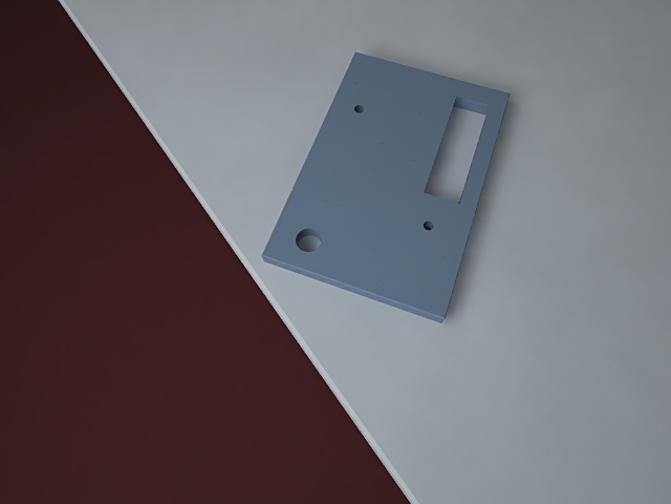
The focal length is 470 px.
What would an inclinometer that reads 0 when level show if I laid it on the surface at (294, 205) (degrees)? 0
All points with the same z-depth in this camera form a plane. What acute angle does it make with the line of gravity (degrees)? 68
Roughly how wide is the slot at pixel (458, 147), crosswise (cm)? 2.1
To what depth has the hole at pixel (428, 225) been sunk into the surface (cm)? 0.6
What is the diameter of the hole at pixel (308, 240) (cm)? 1.4
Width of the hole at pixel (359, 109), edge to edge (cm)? 0.6
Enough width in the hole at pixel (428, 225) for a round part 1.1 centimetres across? No.
